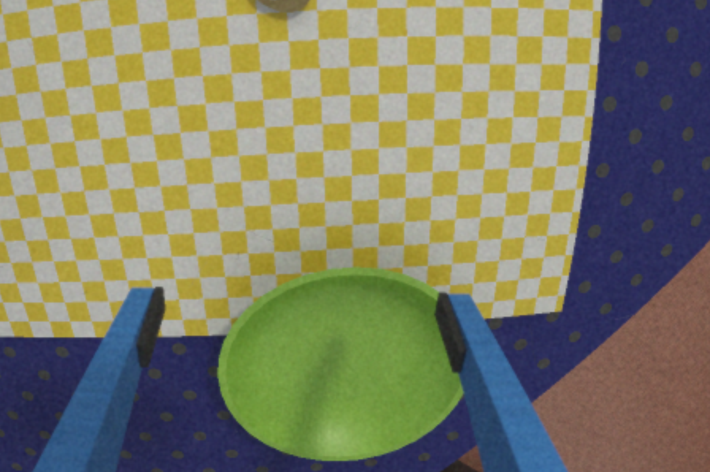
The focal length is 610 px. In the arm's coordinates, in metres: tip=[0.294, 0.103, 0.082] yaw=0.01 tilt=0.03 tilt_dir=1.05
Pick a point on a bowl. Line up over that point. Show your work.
Bowl: at (339, 365)
Spot straight below the gripper: (296, 191)
Gap right in the image ~ 0.019 m
Gap up in the image ~ -0.075 m
Image right, in the arm's axes = (cos(yaw), sin(yaw)) = (cos(0.01), sin(0.01)) = (1.000, 0.010)
Image up, in the arm's axes = (-sin(yaw), cos(yaw)) = (-0.010, 1.000)
Move = gap right * image right + gap up * image up = 0.019 * (1.000, 0.010) + (-0.075) * (-0.010, 1.000) = (0.020, -0.075) m
New position = tip + move = (0.294, 0.103) + (0.020, -0.075) = (0.314, 0.028) m
Distance to move = sqrt(0.020**2 + (-0.075)**2) = 0.078 m
Lined up before the move (within 0.02 m)? 0.078 >= 0.02, so no
